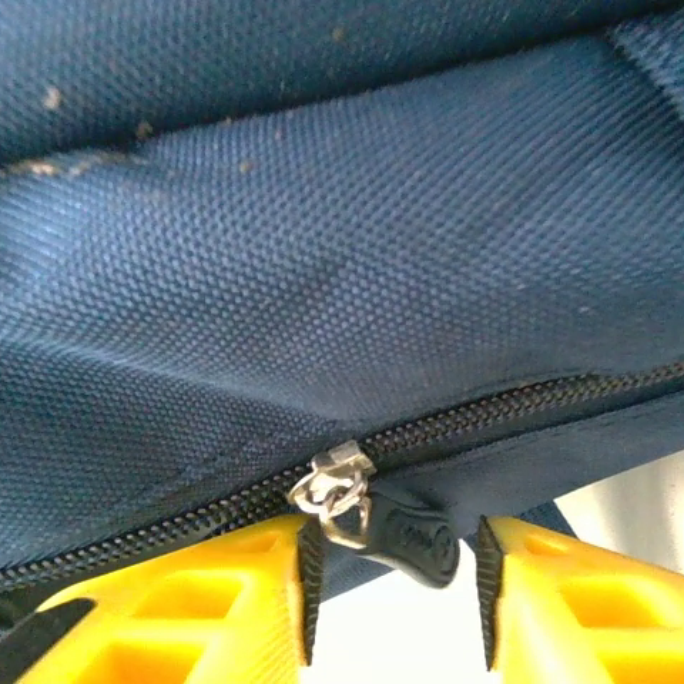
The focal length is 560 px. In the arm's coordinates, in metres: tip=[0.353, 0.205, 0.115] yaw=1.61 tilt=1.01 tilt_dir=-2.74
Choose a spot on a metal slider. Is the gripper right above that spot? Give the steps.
Metal slider: at (331, 485)
Going straight down, the gripper lands at: (400, 542)
Offset right in the image ≈ -0.001 m
Offset up in the image ≈ 0.006 m
Image right, in the arm's axes = (cos(yaw), sin(yaw)) = (cos(1.61), sin(1.61)) = (-0.039, 0.999)
Image up, in the arm's axes = (-sin(yaw), cos(yaw)) = (-0.999, -0.039)
Move = offset right × image right + offset up × image up = -0.001 × (-0.039, 0.999) + 0.006 × (-0.999, -0.039) = (-0.006, -0.001) m
New position = tip + move = (0.353, 0.205) + (-0.006, -0.001) = (0.347, 0.204) m
Length of the move = √((-0.006)² + (-0.001)²) = 0.006 m
Lined up (within 0.02 m)? 0.006 < 0.02, so yes
